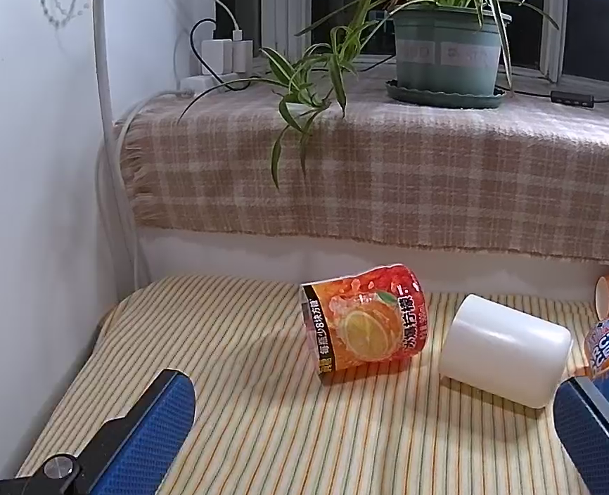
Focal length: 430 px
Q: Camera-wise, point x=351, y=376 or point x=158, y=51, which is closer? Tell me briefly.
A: Point x=351, y=376, it seems.
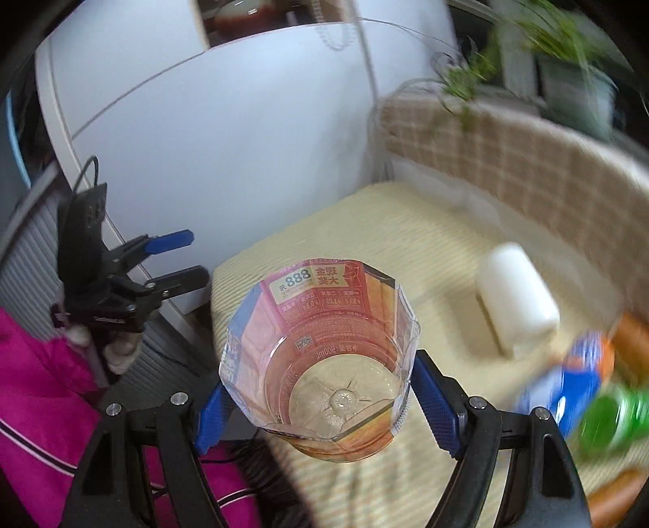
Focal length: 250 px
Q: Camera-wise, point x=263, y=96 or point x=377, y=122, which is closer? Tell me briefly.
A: Point x=263, y=96, it seems.
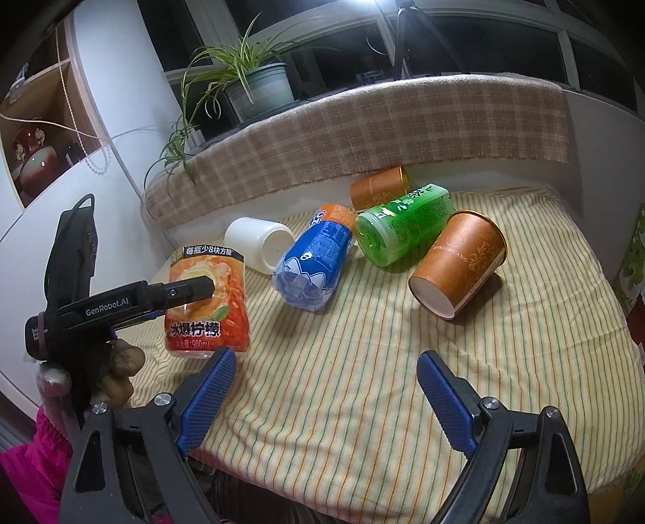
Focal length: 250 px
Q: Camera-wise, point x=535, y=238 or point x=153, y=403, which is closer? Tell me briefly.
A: Point x=153, y=403, it seems.
